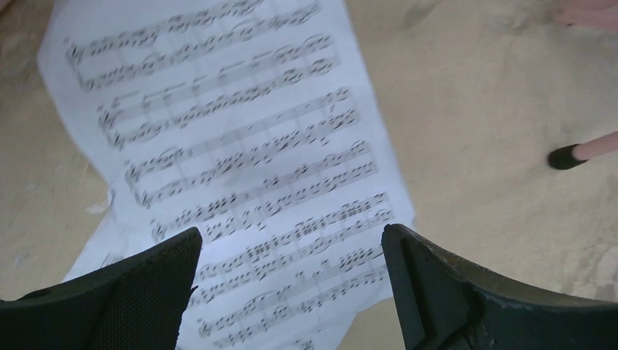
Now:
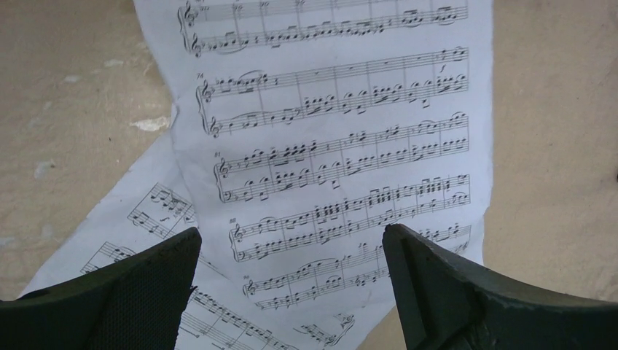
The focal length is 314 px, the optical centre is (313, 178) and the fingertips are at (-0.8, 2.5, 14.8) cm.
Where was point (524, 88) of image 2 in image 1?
[420, 105]
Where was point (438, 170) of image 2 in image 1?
[354, 195]
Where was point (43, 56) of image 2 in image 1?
[8, 175]
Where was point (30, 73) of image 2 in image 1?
[1, 189]
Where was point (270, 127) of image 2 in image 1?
[192, 190]
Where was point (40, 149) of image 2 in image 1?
[15, 246]
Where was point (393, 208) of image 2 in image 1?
[321, 236]
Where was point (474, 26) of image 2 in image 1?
[348, 69]
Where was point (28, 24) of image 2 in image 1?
out of view
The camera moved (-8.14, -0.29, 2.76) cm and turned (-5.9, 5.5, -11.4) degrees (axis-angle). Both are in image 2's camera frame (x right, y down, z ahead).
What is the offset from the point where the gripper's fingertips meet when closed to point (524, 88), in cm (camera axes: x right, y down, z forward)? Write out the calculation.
Same point in image 1: (420, 105)
Lens distortion: small
Corrected for the turn = (420, 105) rotated by (5.9, -5.5, 11.4) degrees = (405, 93)
Shift in x = 405 - 524 = -119 px
Pixels from centre = 405 - 313 = 92 px
Depth = (focal length · move right - pixels from centre · move ahead) / shift = (314 · (-8.14) - 92 · 2.76) / (-119) = (-2555.96 - 253.92) / (-119) = -2809.88 / (-119) = 23.6 cm
Right of the camera = (x - centre x) · depth / focal length = (524 - 313) · 23.6 / 314 = 15.9 cm
Down from the camera = (y - centre y) · depth / focal length = (88 - 178) · 23.6 / 314 = -6.8 cm
Offset = (right, down, depth) - fingertips = (15.9, -6.8, 23.6) - (-0.8, 2.5, 14.8) = (16.7, -9.3, 8.8) cm
If I closed now, would that point be between the fingertips? no
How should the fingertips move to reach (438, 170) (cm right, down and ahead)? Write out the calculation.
Same point in image 1: (354, 195)
Lens distortion: small
Corrected for the turn = (354, 195) rotated by (5.9, -5.5, 11.4) degrees = (323, 168)
Shift in x = 323 - 438 = -115 px
Pixels from centre = 323 - 313 = 10 px
Depth = (focal length · move right - pixels from centre · move ahead) / shift = (314 · (-8.14) - 10 · 2.76) / (-115) = (-2555.96 - 27.6) / (-115) = -2583.56 / (-115) = 22.5 cm
Right of the camera = (x - centre x) · depth / focal length = (438 - 313) · 22.5 / 314 = 9.0 cm
Down from the camera = (y - centre y) · depth / focal length = (170 - 178) · 22.5 / 314 = -0.6 cm
Offset = (right, down, depth) - fingertips = (9.0, -0.6, 22.5) - (-0.8, 2.5, 14.8) = (9.8, -3.1, 7.7) cm
If I closed now, would that point be between the fingertips? no
